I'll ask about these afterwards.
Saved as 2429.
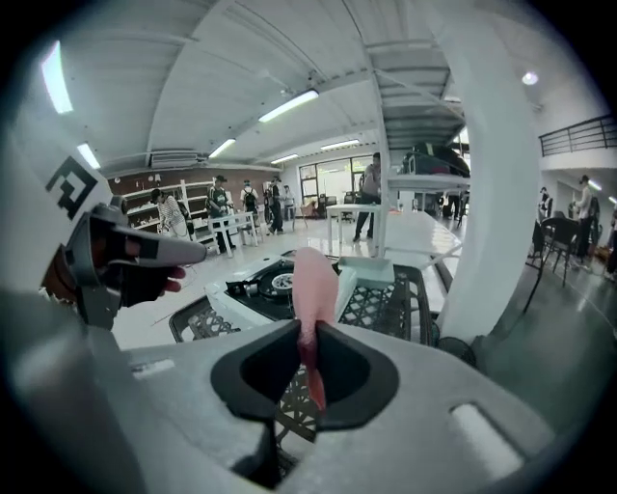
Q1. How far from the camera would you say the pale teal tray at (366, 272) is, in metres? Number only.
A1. 0.5

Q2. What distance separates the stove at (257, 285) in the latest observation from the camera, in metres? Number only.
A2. 0.3

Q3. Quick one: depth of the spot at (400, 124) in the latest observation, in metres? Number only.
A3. 0.7

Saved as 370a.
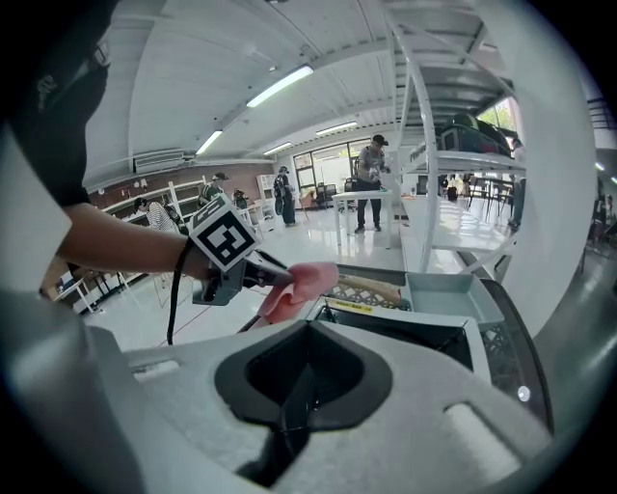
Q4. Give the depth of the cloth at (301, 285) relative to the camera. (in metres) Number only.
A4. 0.3

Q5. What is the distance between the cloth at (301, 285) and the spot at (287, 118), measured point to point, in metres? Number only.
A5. 4.4

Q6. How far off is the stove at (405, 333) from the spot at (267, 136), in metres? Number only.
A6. 5.2

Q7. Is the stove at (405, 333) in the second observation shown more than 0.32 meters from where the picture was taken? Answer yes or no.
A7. No

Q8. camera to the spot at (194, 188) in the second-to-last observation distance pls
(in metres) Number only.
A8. 3.4

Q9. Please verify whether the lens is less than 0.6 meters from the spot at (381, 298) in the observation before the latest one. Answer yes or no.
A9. Yes

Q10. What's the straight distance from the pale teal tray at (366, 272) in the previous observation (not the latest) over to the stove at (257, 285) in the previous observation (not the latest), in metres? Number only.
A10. 0.4

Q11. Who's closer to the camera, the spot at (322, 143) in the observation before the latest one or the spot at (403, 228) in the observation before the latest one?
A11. spot at (403, 228) in the observation before the latest one

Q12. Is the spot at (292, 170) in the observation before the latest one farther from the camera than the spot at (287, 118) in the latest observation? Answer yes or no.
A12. Yes

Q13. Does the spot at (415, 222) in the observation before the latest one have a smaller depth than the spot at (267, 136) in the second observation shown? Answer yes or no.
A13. Yes

